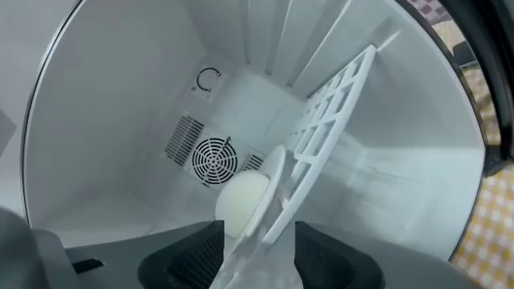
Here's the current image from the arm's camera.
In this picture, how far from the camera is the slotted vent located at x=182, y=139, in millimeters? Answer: Around 255 mm.
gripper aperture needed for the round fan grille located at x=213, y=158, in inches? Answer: Around 3.3 in.
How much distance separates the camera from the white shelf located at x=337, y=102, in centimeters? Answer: Around 10.9 cm.
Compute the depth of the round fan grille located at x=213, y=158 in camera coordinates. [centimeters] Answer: Around 24.7 cm.
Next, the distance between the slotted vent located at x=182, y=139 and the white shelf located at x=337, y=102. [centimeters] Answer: Around 24.9 cm.
